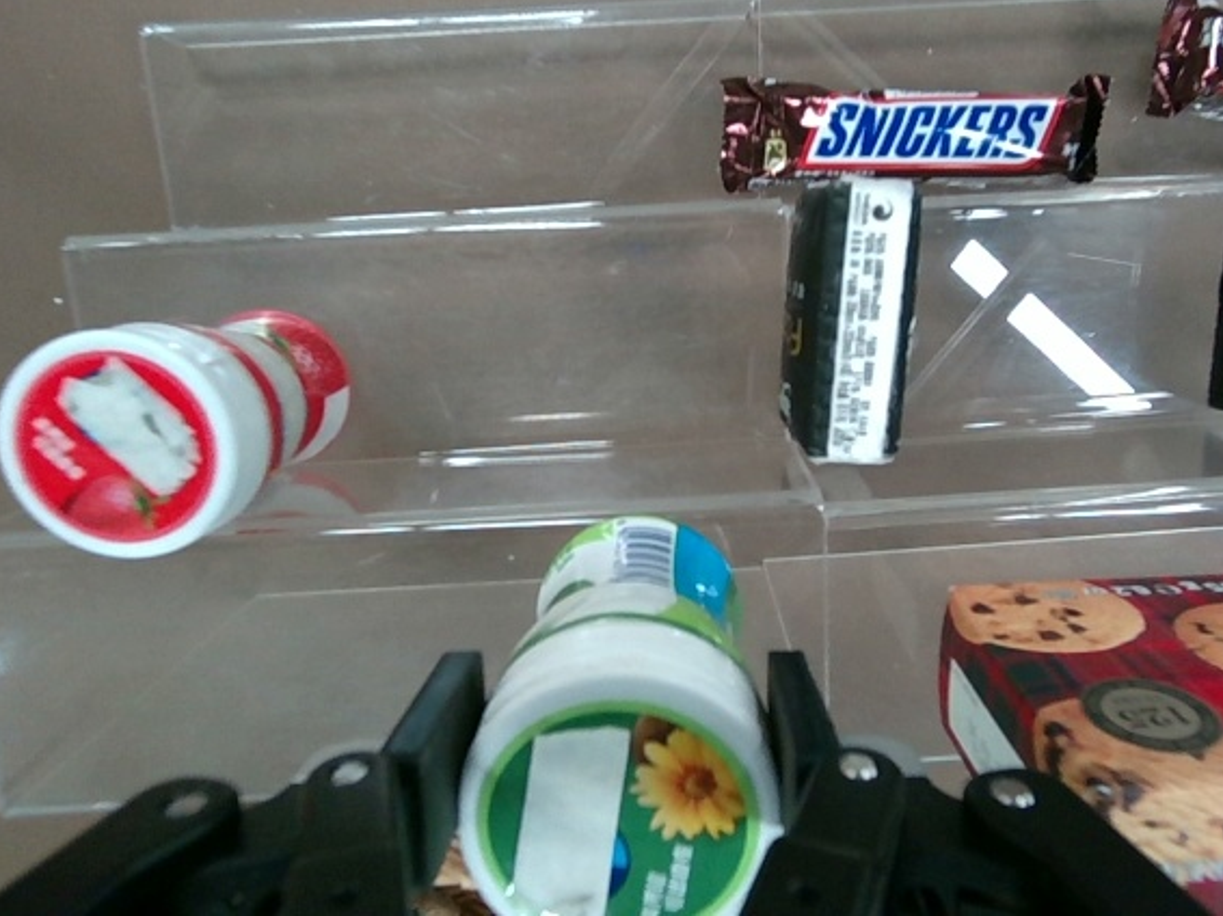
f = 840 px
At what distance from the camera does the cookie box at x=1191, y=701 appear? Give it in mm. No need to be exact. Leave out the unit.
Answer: 166
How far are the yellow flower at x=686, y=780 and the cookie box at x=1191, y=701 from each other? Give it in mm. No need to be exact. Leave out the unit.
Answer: 108
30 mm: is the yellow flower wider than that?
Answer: no
